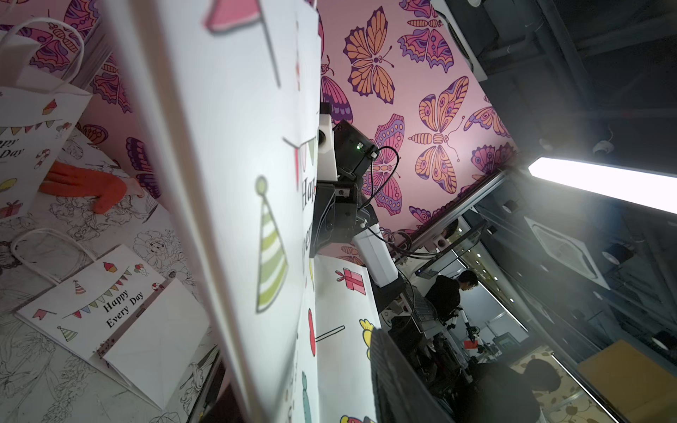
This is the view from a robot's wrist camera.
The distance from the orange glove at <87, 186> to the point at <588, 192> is 1115mm.
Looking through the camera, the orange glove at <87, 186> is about 559mm away.
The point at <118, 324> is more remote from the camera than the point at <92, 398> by 84mm.
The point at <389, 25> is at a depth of 629mm.
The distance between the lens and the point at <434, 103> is 685mm.
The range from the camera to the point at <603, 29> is 1477mm.
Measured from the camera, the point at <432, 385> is 2527mm away.
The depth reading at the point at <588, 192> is 500mm.
